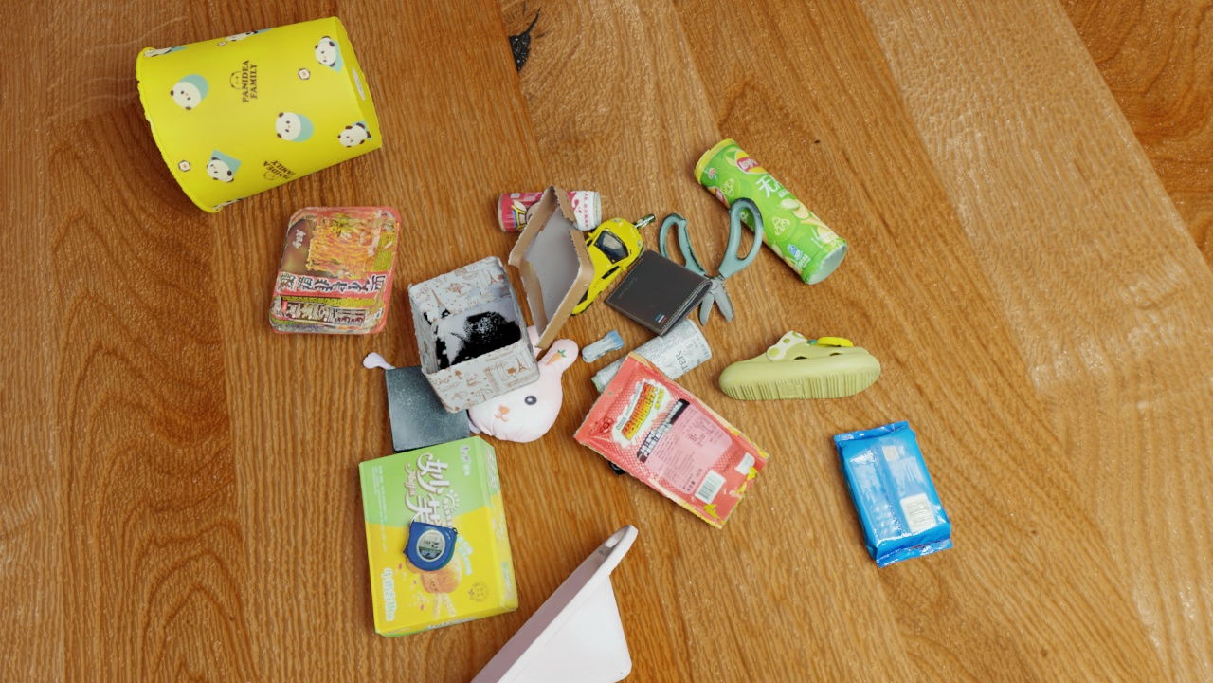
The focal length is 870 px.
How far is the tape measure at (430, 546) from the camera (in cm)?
99.7
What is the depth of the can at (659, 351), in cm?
108.5
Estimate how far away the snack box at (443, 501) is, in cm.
104.9
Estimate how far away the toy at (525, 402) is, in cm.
110.8
